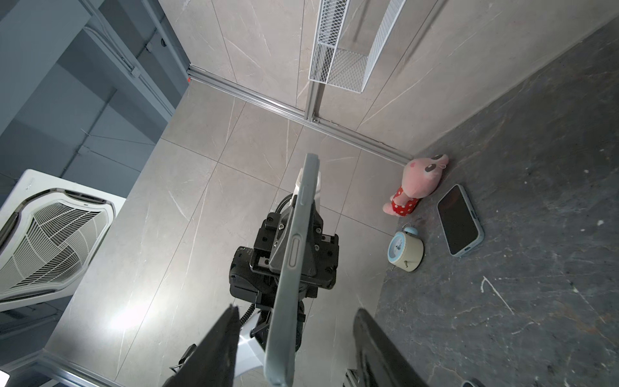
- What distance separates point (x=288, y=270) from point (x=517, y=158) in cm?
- 48.2 cm.
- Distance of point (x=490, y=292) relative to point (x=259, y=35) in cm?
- 74.9 cm.
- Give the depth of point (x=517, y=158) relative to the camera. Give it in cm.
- 37.9 cm.
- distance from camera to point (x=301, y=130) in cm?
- 87.3 cm.
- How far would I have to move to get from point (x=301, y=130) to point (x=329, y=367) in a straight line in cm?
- 79.3 cm.
